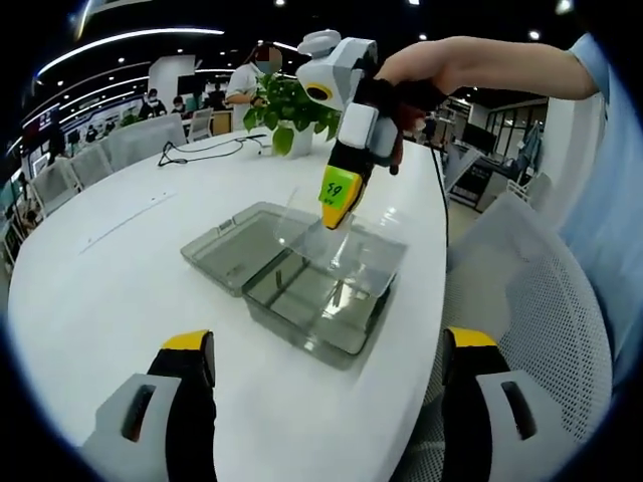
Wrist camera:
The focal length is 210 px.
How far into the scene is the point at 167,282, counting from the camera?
20.9 cm

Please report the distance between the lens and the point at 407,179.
62.9 cm

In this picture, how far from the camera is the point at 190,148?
76.2 cm

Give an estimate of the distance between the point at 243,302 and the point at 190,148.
91.1 cm

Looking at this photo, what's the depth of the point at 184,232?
29.2 cm

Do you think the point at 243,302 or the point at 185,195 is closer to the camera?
the point at 243,302

